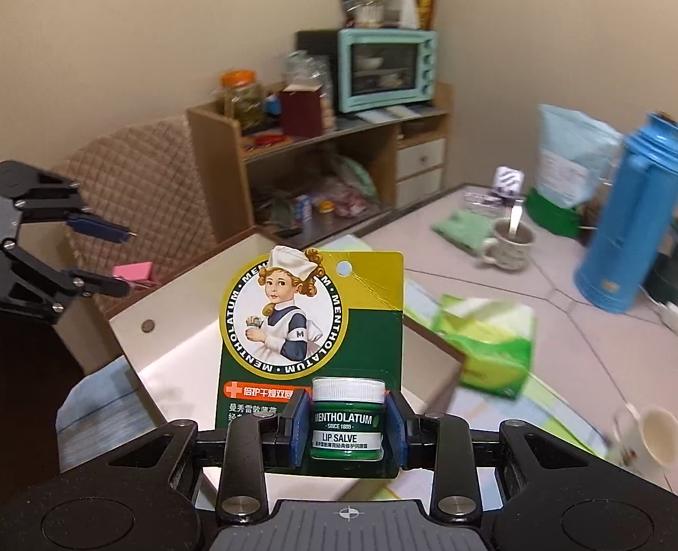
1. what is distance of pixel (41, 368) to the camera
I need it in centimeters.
about 122.4 cm
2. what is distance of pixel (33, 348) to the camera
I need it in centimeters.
about 119.9 cm
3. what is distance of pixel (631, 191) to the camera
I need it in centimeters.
about 40.8 cm
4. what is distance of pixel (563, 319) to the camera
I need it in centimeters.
about 50.8 cm
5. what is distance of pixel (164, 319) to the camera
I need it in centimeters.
about 44.2 cm
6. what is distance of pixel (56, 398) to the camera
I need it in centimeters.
about 122.3 cm
